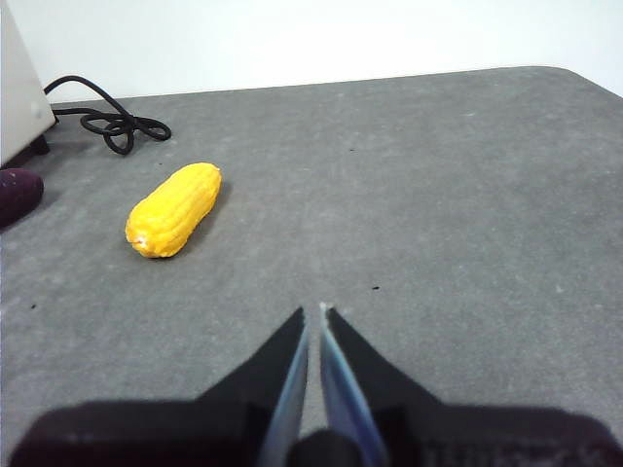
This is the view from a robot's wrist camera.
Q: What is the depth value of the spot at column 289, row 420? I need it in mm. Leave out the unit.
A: 92
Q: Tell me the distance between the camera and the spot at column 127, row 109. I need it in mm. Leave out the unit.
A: 687
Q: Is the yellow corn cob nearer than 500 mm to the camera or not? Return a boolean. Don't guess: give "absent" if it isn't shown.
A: true
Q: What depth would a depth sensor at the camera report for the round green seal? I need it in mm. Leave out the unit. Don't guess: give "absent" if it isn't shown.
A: absent
